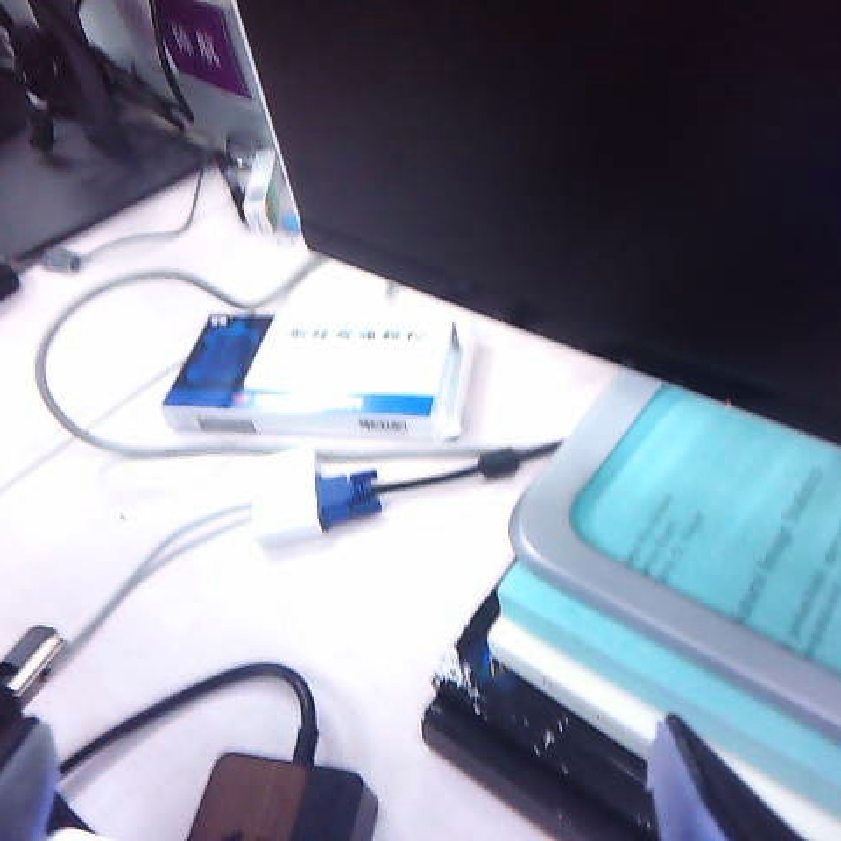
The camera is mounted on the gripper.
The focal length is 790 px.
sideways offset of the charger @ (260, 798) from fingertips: 67 mm to the left
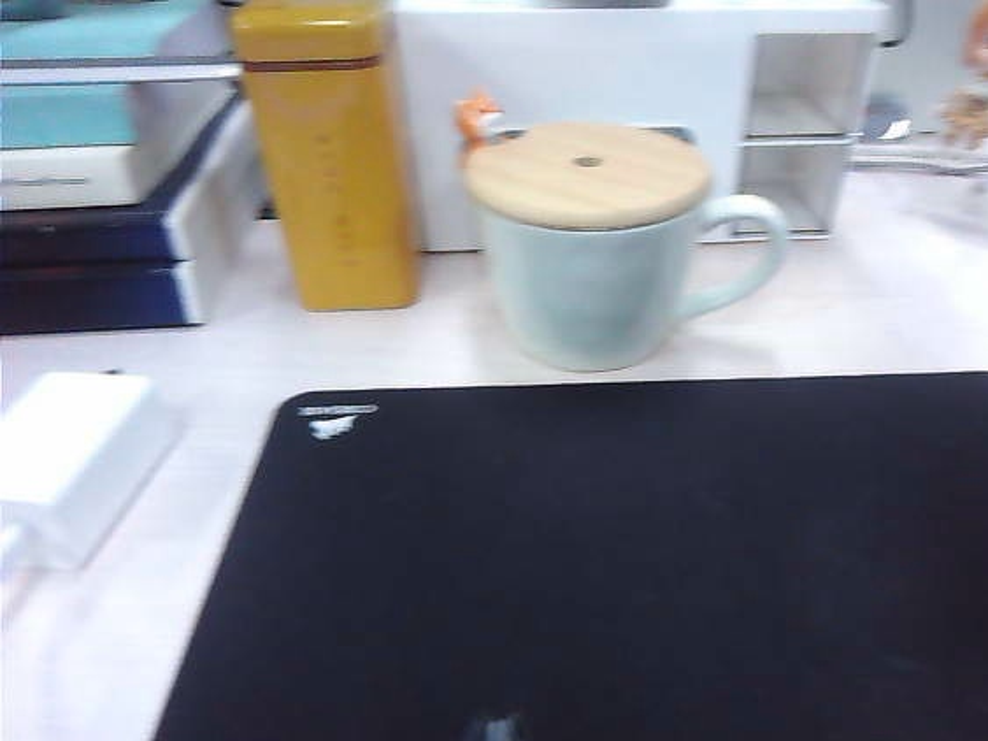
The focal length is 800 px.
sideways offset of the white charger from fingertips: 163 mm to the left
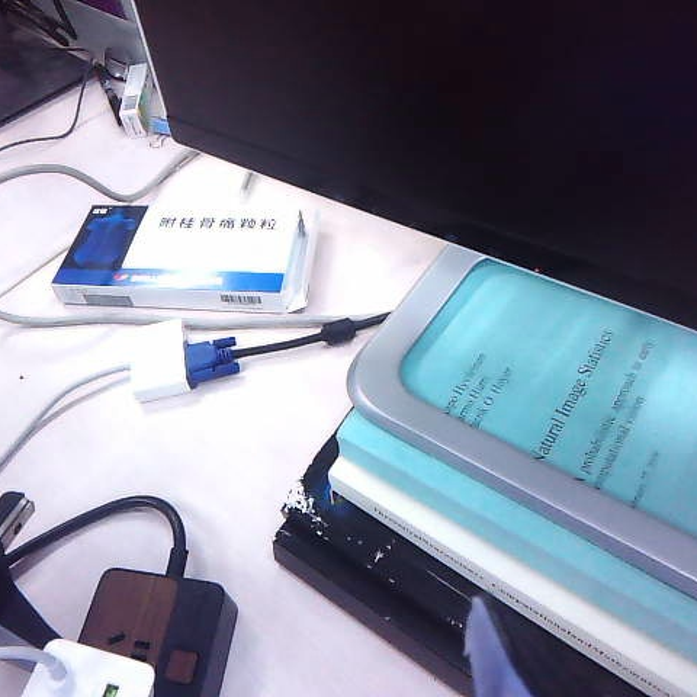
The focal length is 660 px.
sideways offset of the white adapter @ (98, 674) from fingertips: 63 mm to the left
